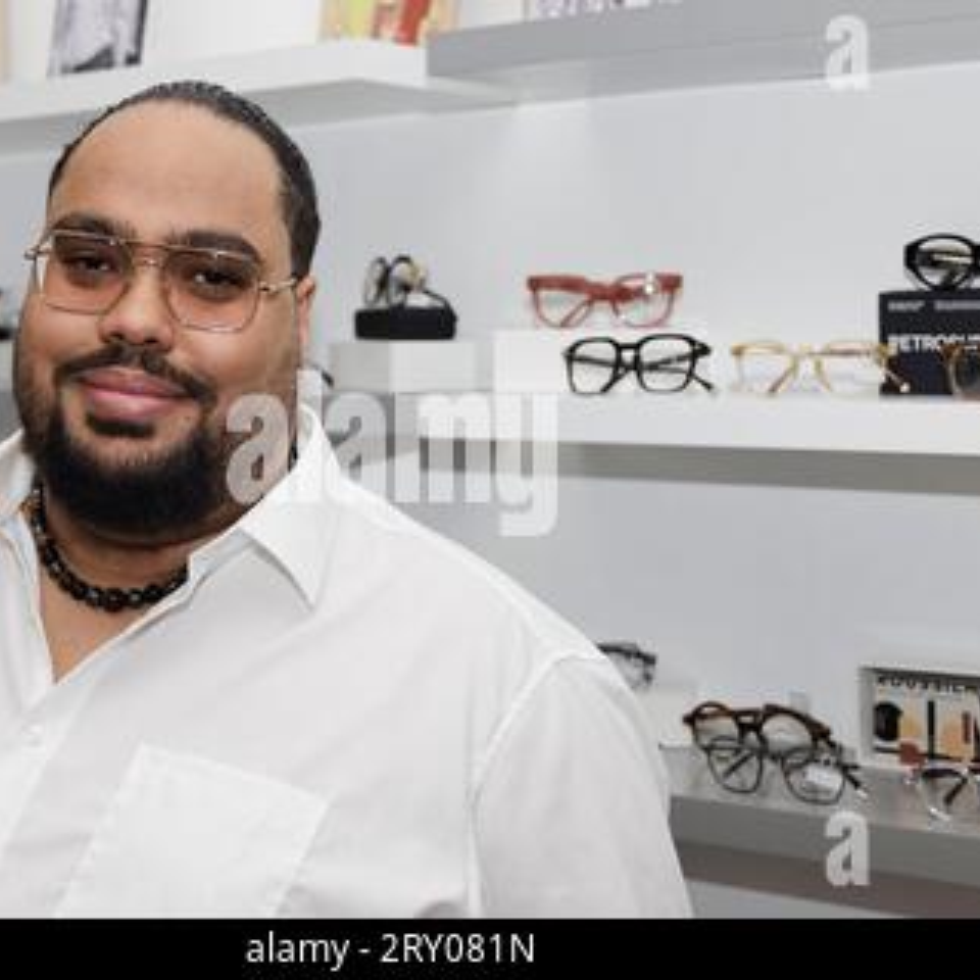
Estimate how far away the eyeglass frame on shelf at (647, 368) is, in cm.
162.5
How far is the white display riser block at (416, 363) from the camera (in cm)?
172.7
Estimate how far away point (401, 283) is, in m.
1.871
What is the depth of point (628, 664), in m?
1.735
